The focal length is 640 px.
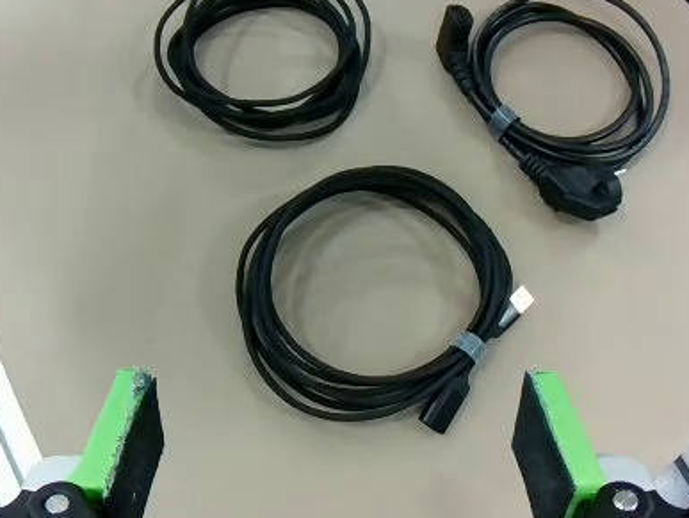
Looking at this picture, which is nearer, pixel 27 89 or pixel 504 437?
pixel 504 437

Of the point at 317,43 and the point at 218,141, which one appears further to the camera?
the point at 317,43

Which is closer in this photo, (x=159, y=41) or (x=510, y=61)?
(x=159, y=41)

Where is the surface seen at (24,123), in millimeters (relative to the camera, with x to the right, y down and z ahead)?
(-223, -92, 402)

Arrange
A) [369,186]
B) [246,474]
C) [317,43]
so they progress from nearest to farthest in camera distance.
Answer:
[246,474] < [369,186] < [317,43]

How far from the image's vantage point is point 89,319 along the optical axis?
0.358m

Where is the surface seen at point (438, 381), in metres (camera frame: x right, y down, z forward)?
(0.052, 0.067, 0.345)

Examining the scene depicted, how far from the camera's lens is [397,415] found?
1.150ft

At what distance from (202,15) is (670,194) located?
0.354 m

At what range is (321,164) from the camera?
40.3cm

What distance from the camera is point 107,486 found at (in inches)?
3.88

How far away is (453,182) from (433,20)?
0.136 meters

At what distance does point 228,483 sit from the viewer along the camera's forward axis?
0.332 m

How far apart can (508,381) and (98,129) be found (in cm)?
30.7

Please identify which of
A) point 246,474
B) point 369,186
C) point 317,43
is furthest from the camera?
point 317,43

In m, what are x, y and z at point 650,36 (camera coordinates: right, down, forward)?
(0.232, -0.163, 0.425)

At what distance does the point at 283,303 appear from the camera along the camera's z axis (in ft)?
1.213

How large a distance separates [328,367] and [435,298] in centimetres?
8.0

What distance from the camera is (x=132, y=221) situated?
1.253 feet

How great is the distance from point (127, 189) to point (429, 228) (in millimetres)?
191

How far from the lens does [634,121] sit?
0.432 m

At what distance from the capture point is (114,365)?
0.350 m

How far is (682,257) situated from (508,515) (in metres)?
0.208
